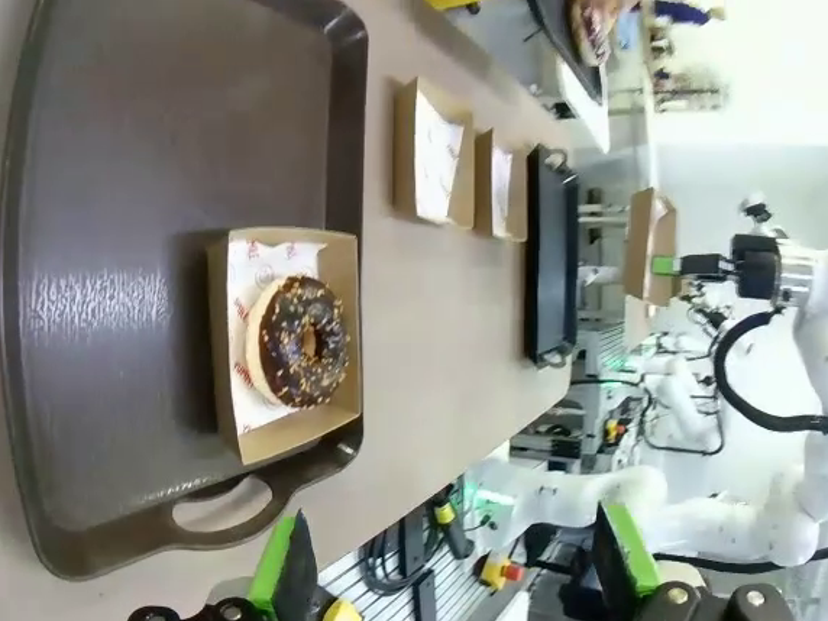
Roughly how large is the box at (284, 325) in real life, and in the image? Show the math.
True size: about 15.5 cm
Opposite edges: (281, 228), (289, 454)
Size in pixels = sqrt((289 - 281)^2 + (454 - 228)^2) = 226 px
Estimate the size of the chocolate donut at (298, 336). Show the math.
True size: about 8.9 cm
Opposite edges: (297, 277), (297, 407)
Size in pixels = 407 - 277 = 130 px
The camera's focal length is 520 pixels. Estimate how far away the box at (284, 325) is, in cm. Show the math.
Depth = focal length * true size / size in pixels = 520 * 15.5 / 226 = 35.7 cm
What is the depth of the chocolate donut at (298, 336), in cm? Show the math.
Depth = focal length * true size / size in pixels = 520 * 8.9 / 130 = 35.6 cm
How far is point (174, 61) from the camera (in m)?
0.26
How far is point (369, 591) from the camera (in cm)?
74.6
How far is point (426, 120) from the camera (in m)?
0.55
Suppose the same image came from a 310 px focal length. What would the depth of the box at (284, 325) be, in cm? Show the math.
Depth = focal length * true size / size in pixels = 310 * 15.5 / 226 = 21.3 cm
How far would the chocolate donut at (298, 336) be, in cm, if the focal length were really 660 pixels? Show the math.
Depth = focal length * true size / size in pixels = 660 * 8.9 / 130 = 45.2 cm
